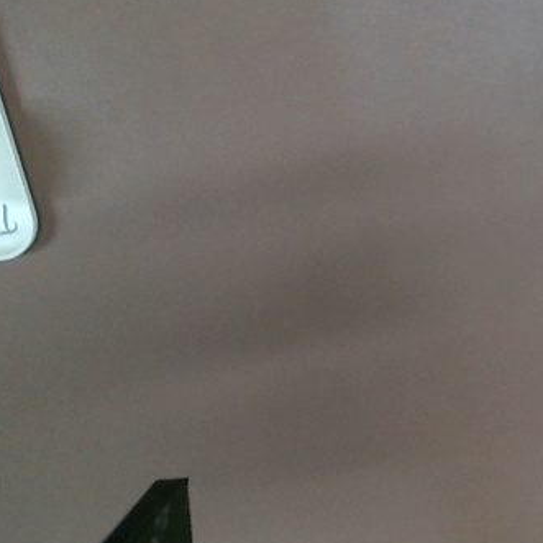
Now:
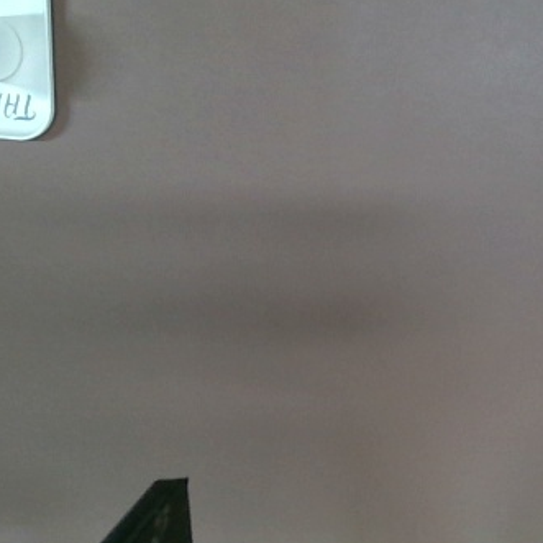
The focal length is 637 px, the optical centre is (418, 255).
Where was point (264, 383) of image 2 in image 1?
[346, 463]
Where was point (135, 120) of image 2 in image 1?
[130, 206]
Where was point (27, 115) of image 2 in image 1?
[8, 228]
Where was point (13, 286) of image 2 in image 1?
[44, 417]
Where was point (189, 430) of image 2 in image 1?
[274, 529]
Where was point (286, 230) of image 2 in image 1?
[332, 291]
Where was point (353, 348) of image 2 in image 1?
[438, 405]
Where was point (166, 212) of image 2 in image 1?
[191, 301]
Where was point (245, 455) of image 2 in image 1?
out of view
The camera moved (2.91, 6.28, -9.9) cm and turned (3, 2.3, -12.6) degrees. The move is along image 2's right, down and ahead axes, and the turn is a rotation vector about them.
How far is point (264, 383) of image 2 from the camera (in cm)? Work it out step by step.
In image 1: (346, 463)
Lens distortion: small
Without the rotation = (346, 463) rotated by (-3, -2.3, 12.6) degrees = (270, 478)
Disparity in y = 478 - 383 = 95 px
Pixels from centre = 478 - 255 = 223 px
Depth = (focal length * move down - pixels from centre * move ahead) / disparity = (637 * 6.28 - 223 * (-9.9)) / 95 = (4000.36 - (-2207.7)) / 95 = 6208.06 / 95 = 65.3 cm
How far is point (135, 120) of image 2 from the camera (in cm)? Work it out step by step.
In image 1: (130, 206)
Lens distortion: small
Without the rotation = (130, 206) rotated by (-3, -2.3, 12.6) degrees = (115, 173)
Disparity in y = 173 - 120 = 53 px
Pixels from centre = 173 - 255 = -82 px
Depth = (focal length * move down - pixels from centre * move ahead) / disparity = (637 * 6.28 - (-82) * (-9.9)) / 53 = (4000.36 - 811.8) / 53 = 3188.56 / 53 = 60.2 cm
